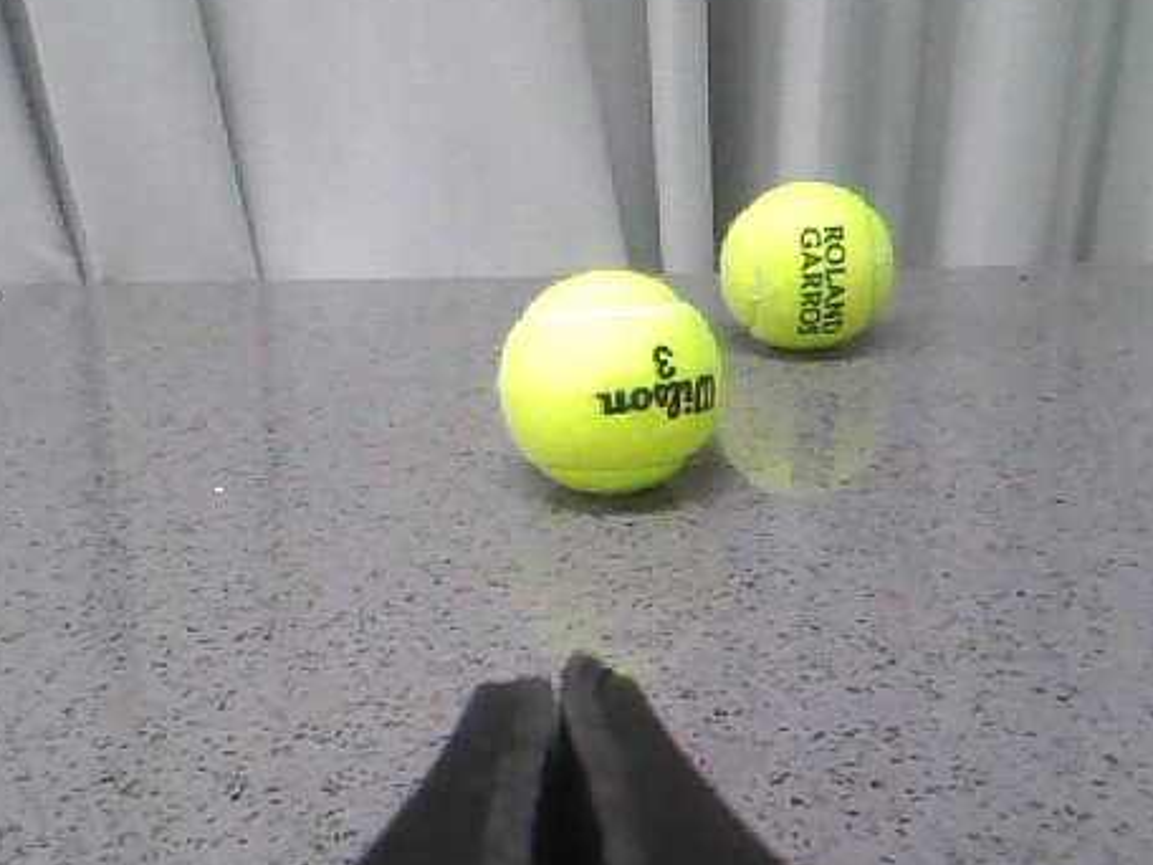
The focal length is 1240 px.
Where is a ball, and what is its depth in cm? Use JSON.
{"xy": [610, 362], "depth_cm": 34.6}
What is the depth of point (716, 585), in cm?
32.9
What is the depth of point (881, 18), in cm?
60.5
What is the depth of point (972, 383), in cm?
46.8
